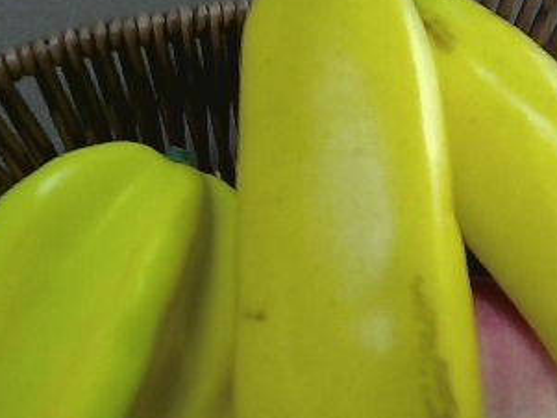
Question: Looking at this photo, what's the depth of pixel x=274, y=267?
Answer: Roughly 12.7 cm

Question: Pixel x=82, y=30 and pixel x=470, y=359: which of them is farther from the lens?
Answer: Pixel x=82, y=30

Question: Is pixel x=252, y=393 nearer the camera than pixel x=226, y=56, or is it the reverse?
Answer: Pixel x=252, y=393

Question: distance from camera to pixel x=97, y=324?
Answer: Roughly 16.2 cm

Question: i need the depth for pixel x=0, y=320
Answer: Roughly 16.6 cm

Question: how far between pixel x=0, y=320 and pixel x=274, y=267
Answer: Roughly 6.7 cm

